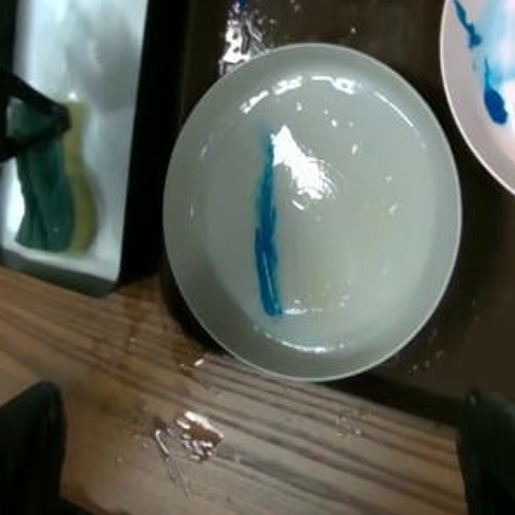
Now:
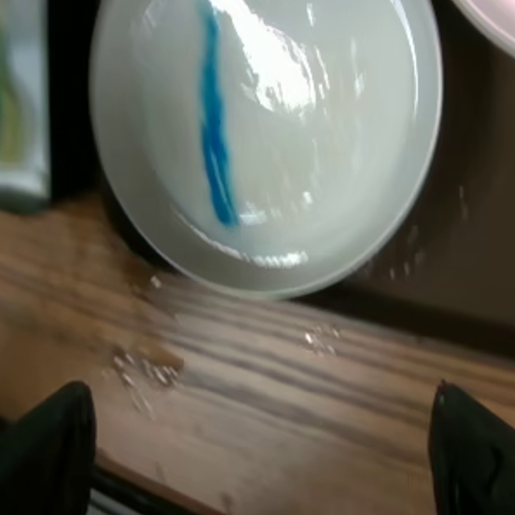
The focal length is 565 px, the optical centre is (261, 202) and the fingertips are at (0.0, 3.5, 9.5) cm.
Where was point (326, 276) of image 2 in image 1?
[357, 366]
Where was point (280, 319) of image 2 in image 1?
[313, 402]
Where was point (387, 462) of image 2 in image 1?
out of view
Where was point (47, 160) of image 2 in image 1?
[118, 252]
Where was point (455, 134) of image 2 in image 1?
[470, 257]
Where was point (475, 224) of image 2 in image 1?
[486, 330]
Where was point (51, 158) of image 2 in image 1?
[121, 250]
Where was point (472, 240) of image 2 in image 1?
[483, 343]
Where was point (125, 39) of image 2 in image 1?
[197, 157]
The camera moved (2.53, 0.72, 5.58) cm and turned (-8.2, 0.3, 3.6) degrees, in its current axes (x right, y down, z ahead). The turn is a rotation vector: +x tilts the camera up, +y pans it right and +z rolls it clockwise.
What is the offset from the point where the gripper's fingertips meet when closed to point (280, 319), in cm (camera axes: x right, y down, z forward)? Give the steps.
In image 1: (313, 402)
Lens distortion: small
Without the rotation = (313, 402) rotated by (8.2, -0.3, -3.6) degrees = (318, 311)
Parallax in x = 318 - 280 = 38 px
Pixels from centre = 318 - 261 = 57 px
Depth = (focal length × move right - pixels from centre × move ahead) / parallax = (565 × 2.53 - 57 × 5.58) / 38 = (1429.45 - 318.06) / 38 = 1111.39 / 38 = 29.2 cm
Right of the camera = (x - centre x) × depth / focal length = (280 - 261) × 29.2 / 565 = 1.0 cm
Down from the camera = (y - centre y) × depth / focal length = (319 - 202) × 29.2 / 565 = 6.0 cm
From the fingertips = (right, down, depth) - fingertips = (1.0, 6.0, 29.2) - (0.0, 3.5, 9.5) = (1.0, 2.5, 19.7) cm
Between the fingers? no
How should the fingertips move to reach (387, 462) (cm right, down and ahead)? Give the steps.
In image 1: out of view, so can't triangulate
Depth ≈ 26.5 cm
Right of the camera = (x - centre x) × depth / focal length = (387 - 261) × 26.5 / 565 = 5.9 cm
Down from the camera = (y - centre y) × depth / focal length = (462 - 202) × 26.5 / 565 = 12.2 cm
From the fingertips = (right, down, depth) - fingertips = (5.9, 12.2, 26.5) - (0.0, 3.5, 9.5) = (5.9, 8.7, 17.0) cm
Between the fingers? no
